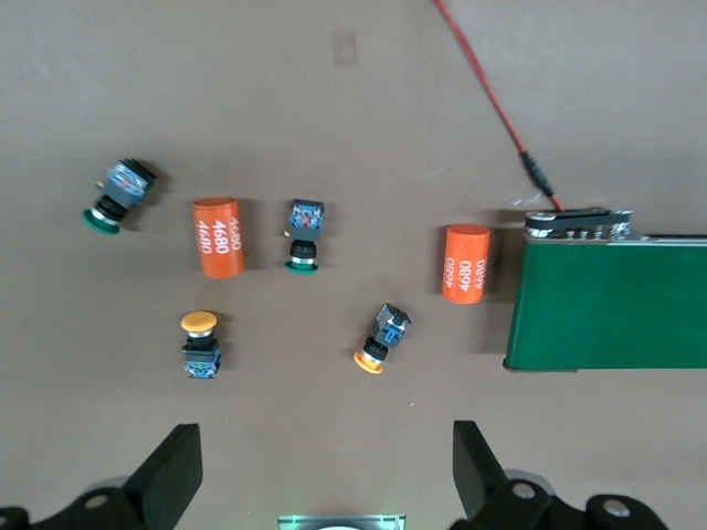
The real-world width of the orange cylinder at pixel 217,218 is close to 0.045 m.
Physically, the orange cylinder at pixel 217,218 is about 0.084 m in length.
